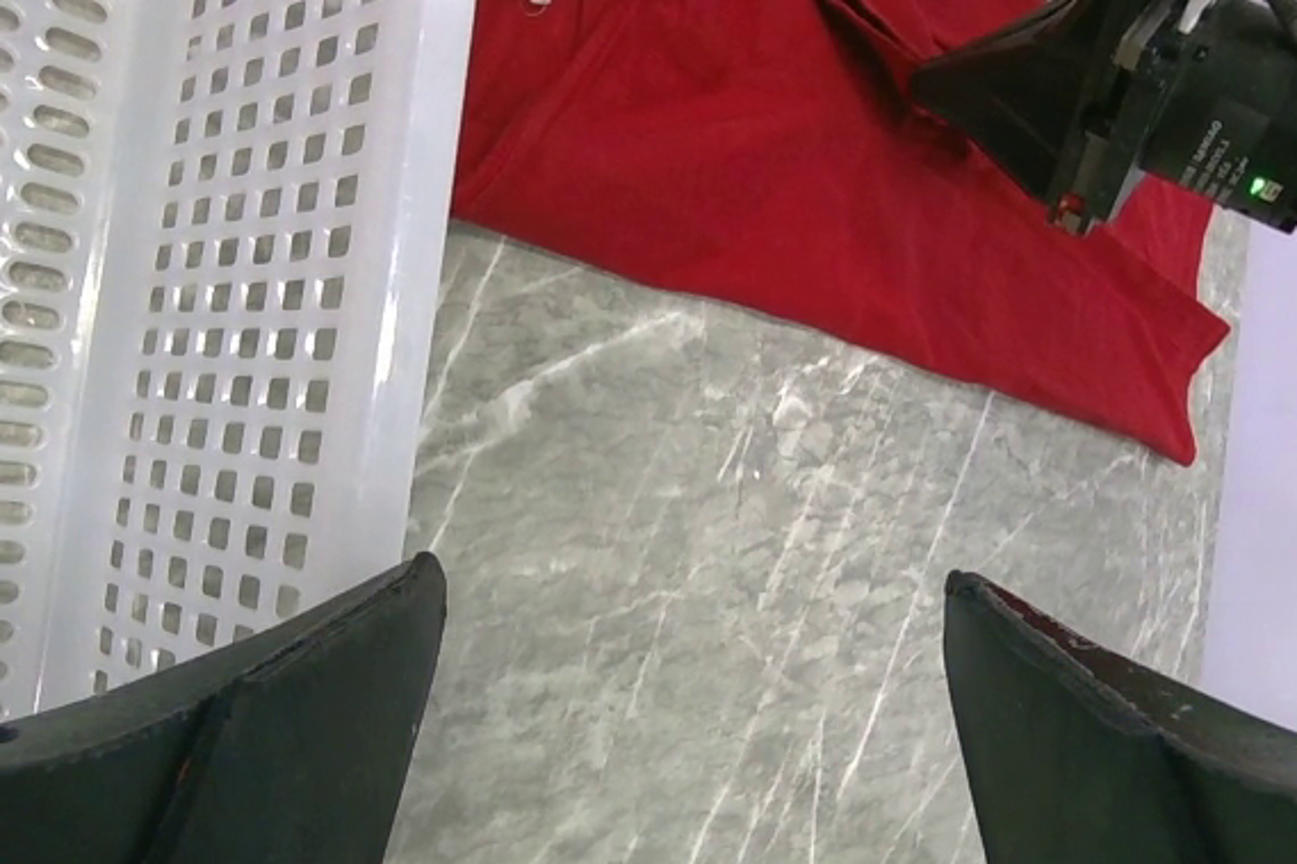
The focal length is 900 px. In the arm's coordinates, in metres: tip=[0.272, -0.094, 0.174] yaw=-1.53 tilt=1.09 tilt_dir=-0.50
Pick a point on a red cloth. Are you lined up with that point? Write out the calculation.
Red cloth: at (691, 126)
Going straight down, the gripper lands at: (332, 527)
Offset right in the image ≈ 0.127 m
Offset up in the image ≈ 0.149 m
Image right, in the arm's axes = (cos(yaw), sin(yaw)) = (cos(-1.53), sin(-1.53)) = (0.041, -0.999)
Image up, in the arm's axes = (-sin(yaw), cos(yaw)) = (0.999, 0.041)
Move = offset right * image right + offset up * image up = 0.127 * (0.041, -0.999) + 0.149 * (0.999, 0.041) = (0.154, -0.121) m
New position = tip + move = (0.272, -0.094) + (0.154, -0.121) = (0.426, -0.215) m
Length of the move = sqrt(0.154^2 + (-0.121)^2) = 0.196 m
Lined up (within 0.02 m)? 0.196 >= 0.02, so no
